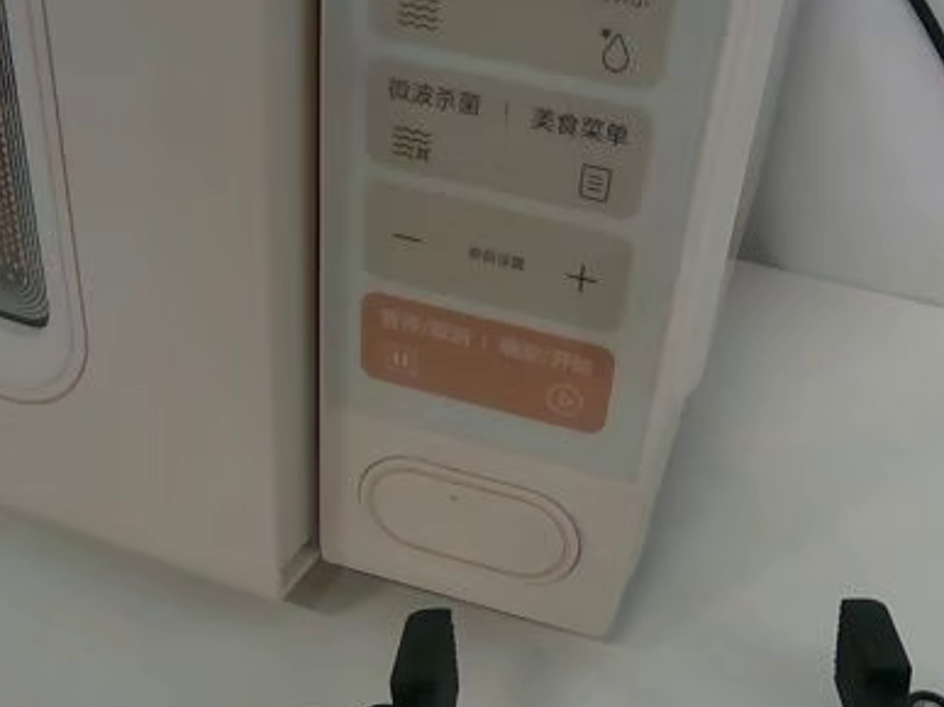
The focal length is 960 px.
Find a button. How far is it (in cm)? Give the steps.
Pixel: (508, 530)
Opposite edges: (362, 489), (578, 550)
Span in the image = √((578 − 362)² + (550 − 489)²) = 224 px
Actual span ≈ 5.7 cm
Distance from the camera = focal length × actual span / span in the image = 960 × 5.7 / 224 = 24.4 cm
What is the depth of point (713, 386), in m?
0.399
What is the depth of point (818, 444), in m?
0.370
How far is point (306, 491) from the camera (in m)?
0.252
